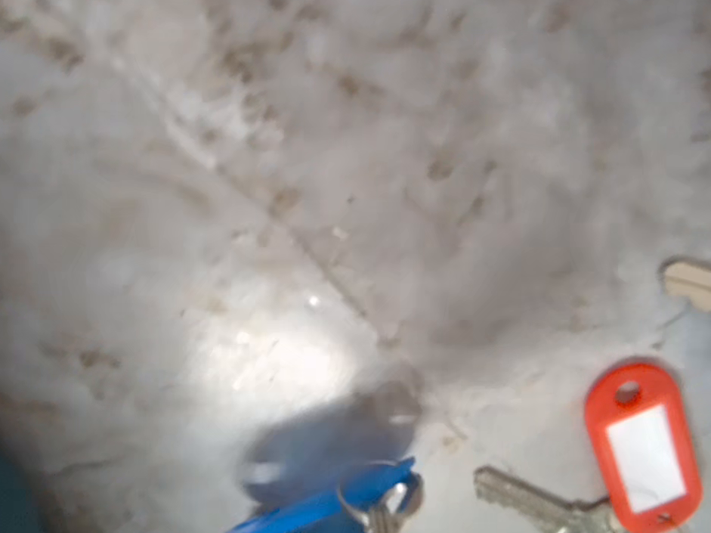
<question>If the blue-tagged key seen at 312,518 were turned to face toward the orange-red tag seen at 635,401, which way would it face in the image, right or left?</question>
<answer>right</answer>
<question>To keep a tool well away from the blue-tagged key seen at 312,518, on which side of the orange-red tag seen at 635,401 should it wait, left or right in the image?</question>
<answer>right</answer>
